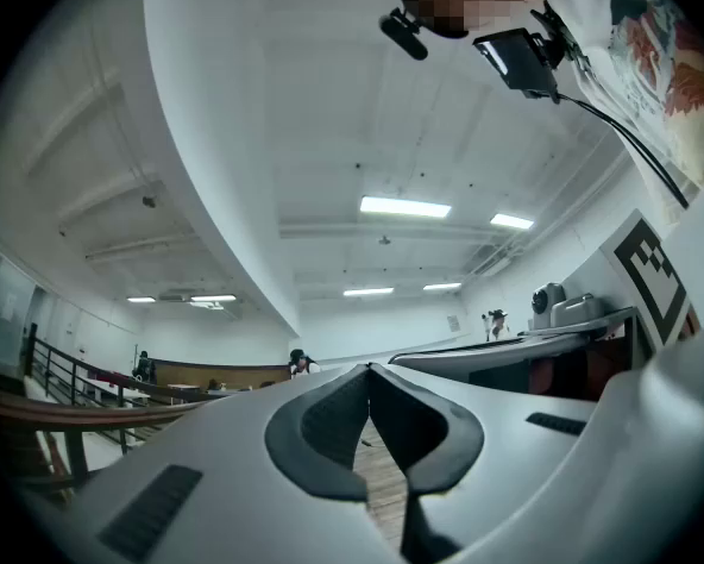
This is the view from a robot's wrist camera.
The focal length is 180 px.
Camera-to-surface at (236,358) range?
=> 15 feet
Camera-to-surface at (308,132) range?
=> 6 feet
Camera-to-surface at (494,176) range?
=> 8 feet
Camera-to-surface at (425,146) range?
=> 7 feet
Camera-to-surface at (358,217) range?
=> 10 feet
